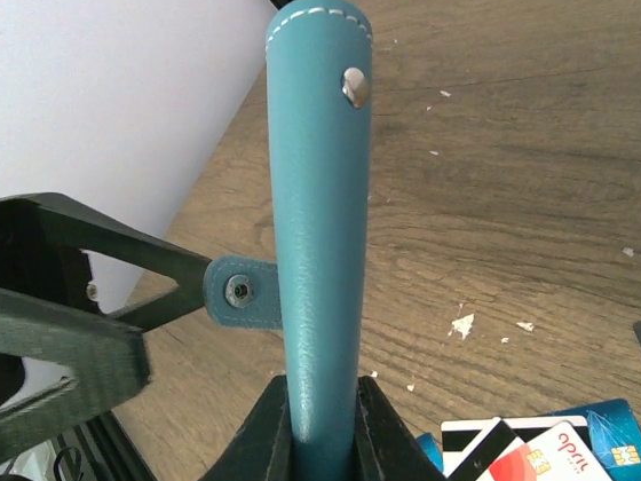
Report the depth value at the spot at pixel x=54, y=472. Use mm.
About 550 millimetres
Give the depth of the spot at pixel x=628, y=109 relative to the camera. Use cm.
About 31.3 centimetres
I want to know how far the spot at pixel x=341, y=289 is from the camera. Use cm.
About 7.3 centimetres
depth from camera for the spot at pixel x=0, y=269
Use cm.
About 15.4 centimetres
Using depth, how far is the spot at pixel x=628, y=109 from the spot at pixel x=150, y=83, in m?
About 0.617 metres
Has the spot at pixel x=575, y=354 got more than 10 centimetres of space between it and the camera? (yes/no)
Yes
